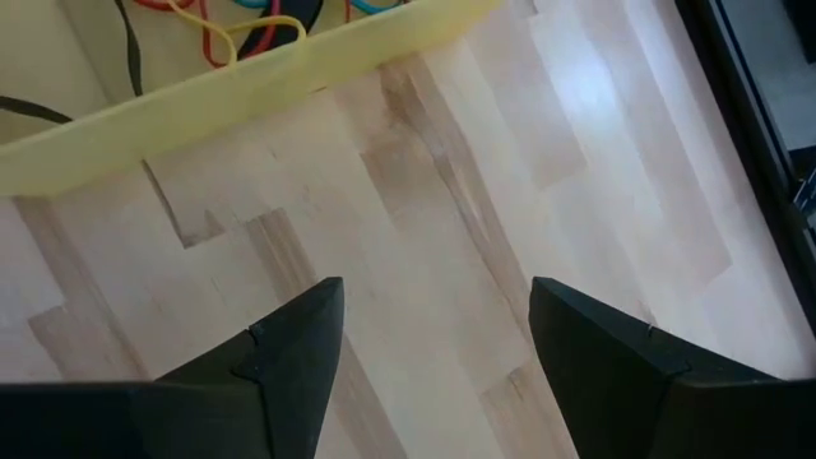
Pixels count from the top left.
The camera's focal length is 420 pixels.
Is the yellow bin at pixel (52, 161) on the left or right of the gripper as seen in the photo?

left

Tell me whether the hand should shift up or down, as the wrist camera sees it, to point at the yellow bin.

up

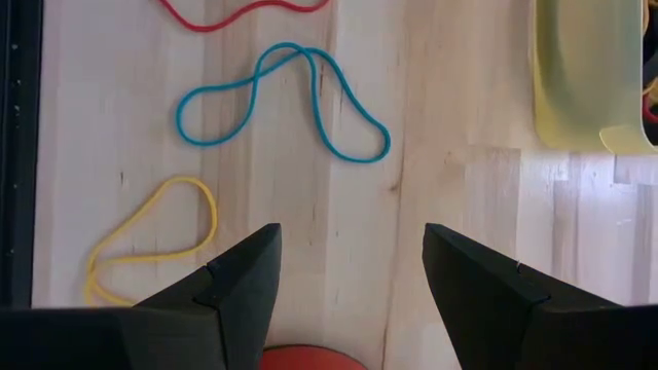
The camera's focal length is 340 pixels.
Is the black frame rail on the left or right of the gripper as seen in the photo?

left

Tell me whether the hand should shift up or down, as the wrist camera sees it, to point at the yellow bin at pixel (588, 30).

up

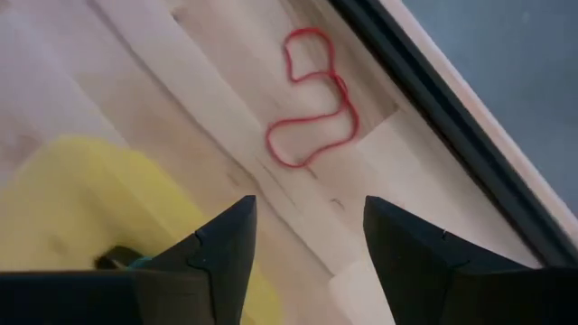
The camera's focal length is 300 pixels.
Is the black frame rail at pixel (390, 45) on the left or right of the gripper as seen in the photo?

right

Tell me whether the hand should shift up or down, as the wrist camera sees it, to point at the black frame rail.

up

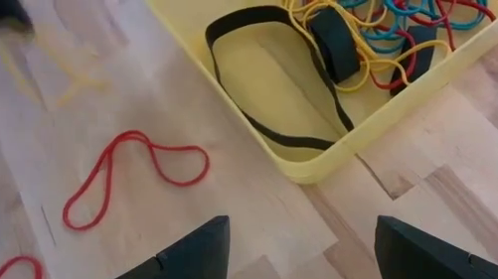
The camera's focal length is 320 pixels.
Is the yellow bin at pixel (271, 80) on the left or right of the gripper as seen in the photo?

left

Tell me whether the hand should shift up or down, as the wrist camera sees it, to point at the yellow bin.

up

